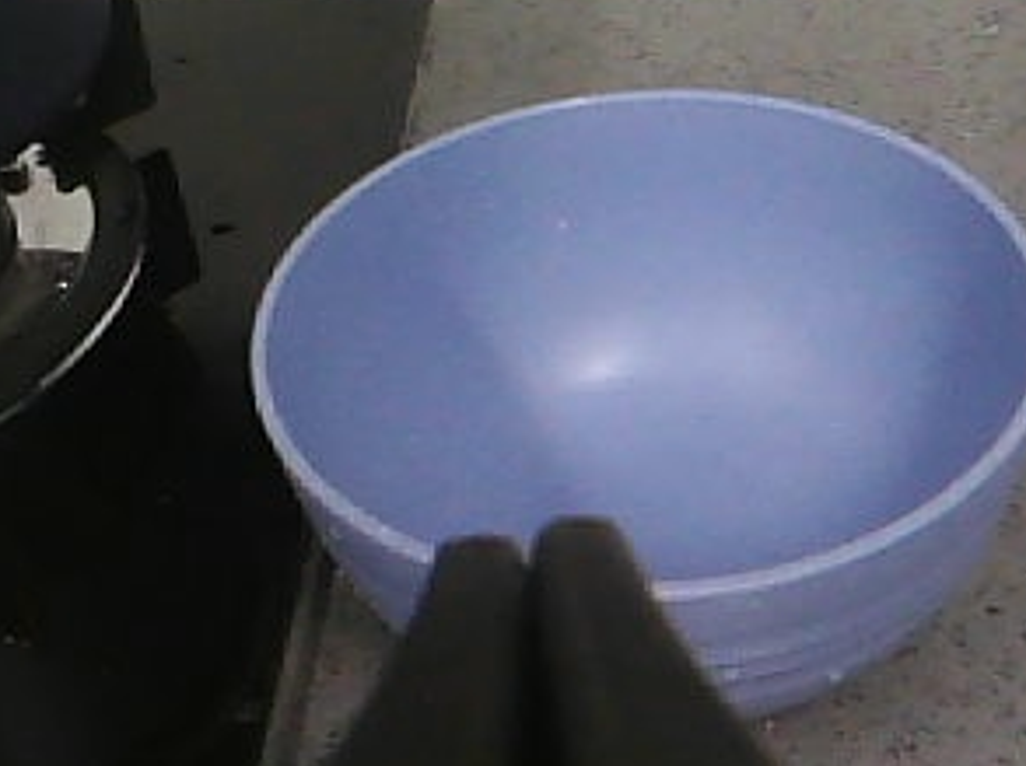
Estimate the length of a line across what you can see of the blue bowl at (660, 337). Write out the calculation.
Actual span ≈ 14.7 cm
Edges: (265, 289), (1022, 466)
Span in pixels = √((1022 − 265)² + (466 − 289)²) = 777 px
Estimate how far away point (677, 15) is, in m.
0.564
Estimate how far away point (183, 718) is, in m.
0.343
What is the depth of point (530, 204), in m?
0.394
